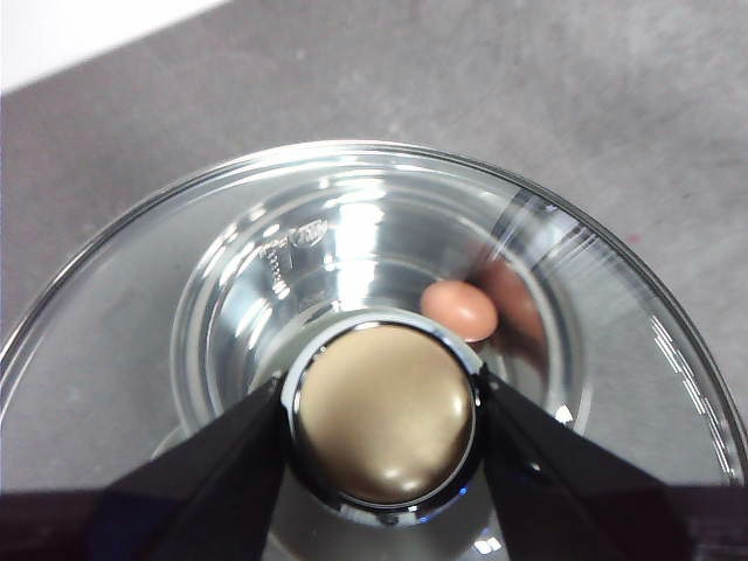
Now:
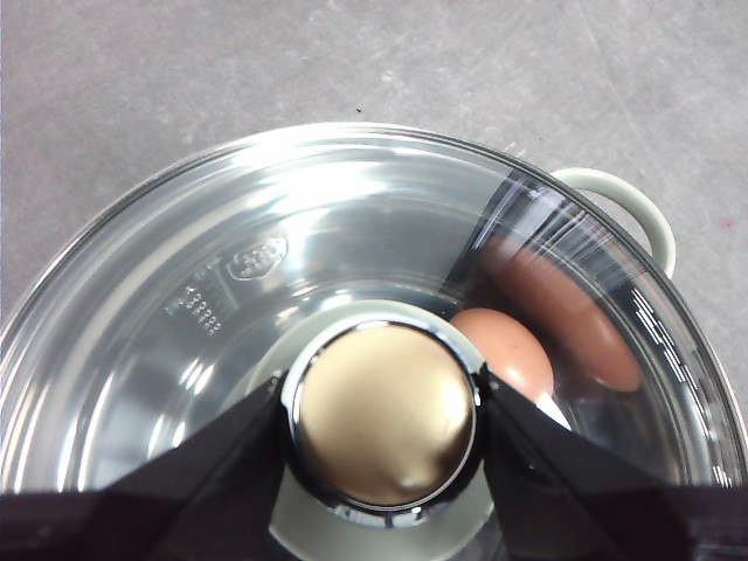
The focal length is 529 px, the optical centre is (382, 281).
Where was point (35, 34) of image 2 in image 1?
[142, 85]
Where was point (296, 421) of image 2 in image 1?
moved
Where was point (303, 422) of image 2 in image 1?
moved
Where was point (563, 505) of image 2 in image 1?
on the gripper
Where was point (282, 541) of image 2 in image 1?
moved
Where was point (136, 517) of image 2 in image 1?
on the gripper
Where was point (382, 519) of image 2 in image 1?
moved
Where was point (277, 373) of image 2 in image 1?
on the gripper
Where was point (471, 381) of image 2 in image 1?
on the gripper
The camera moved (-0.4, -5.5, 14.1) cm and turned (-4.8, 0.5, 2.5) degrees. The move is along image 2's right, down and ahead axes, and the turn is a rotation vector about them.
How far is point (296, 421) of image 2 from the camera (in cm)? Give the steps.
In image 1: it moved, so can't triangulate
Estimated depth ≈ 10.9 cm
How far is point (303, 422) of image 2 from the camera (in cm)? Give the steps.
In image 1: it moved, so can't triangulate
Estimated depth ≈ 10.7 cm
